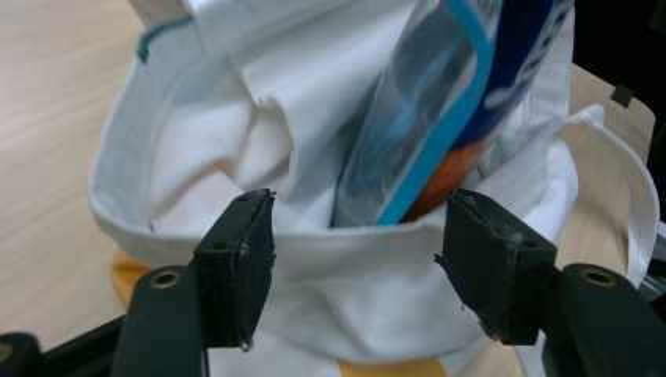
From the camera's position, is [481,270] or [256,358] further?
[256,358]

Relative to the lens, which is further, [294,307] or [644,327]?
[294,307]

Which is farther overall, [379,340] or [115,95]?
[115,95]

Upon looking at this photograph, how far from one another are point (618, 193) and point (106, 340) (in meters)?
0.398

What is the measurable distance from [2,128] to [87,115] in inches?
1.76

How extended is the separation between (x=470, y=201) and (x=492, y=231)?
0.048ft

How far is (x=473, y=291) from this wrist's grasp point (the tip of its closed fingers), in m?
0.043

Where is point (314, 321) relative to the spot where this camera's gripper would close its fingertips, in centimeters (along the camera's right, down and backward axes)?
(-1.9, 6.0, -6.0)

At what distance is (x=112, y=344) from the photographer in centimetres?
6.5

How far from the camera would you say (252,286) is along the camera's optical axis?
78mm

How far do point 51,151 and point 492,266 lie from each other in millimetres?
253

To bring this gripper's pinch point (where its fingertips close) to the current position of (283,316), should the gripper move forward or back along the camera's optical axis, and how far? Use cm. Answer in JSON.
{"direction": "forward", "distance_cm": 6.0}

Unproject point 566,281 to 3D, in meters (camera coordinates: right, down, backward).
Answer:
(0.044, 0.018, -0.064)

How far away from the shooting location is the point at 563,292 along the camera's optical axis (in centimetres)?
6.4

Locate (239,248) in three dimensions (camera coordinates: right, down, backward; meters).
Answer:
(-0.020, 0.013, -0.072)

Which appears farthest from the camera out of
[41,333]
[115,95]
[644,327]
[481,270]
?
[115,95]

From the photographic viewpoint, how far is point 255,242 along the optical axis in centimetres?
8.1

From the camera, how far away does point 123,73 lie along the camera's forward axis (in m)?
0.264

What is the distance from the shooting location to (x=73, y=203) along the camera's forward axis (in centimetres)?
19.4

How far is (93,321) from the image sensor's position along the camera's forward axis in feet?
0.531

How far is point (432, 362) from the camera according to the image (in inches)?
7.21

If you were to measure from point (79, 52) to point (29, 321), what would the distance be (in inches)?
8.31

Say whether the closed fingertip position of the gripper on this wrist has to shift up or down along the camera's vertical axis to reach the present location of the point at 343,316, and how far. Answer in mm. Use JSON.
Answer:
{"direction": "down", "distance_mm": 55}

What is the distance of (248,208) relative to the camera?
88 mm

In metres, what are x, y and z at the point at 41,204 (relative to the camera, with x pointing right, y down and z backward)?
(-0.163, 0.009, -0.189)

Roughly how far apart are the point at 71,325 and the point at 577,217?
1.147ft

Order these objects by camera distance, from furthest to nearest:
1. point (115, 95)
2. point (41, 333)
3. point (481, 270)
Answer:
point (115, 95) > point (41, 333) > point (481, 270)
